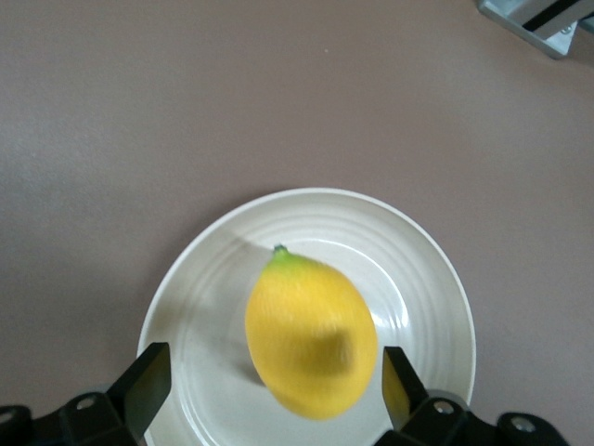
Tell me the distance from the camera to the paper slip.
paper slip not found
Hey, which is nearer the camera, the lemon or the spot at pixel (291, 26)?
the lemon
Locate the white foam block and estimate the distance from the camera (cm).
not in the image
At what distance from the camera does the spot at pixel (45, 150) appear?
19.9 cm
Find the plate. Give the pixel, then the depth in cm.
(421, 280), 23.0 cm
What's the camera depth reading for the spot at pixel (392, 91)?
24.9 cm
